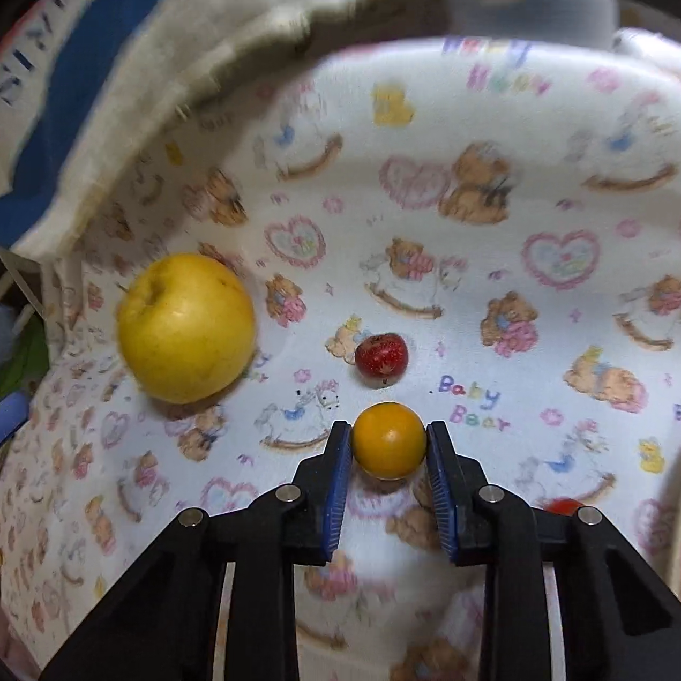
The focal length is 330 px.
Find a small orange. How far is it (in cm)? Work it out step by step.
Location: (387, 438)
Edge pixels: (388, 402), (388, 479)
Apparent span = 479 - 402 = 77 px
Real span ≈ 2.8 cm
Distance from the camera = focal length · real span / apparent span = 330 · 2.8 / 77 = 12.0 cm
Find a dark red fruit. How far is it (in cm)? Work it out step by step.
Location: (381, 355)
Edge pixels: (355, 362), (408, 354)
Apparent span = √((408 - 355)² + (362 - 354)²) = 54 px
Real span ≈ 2.5 cm
Distance from the camera = focal length · real span / apparent span = 330 · 2.5 / 54 = 15.3 cm
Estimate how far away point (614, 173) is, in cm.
8.4
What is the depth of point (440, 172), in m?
0.108
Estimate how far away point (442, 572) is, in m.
0.101
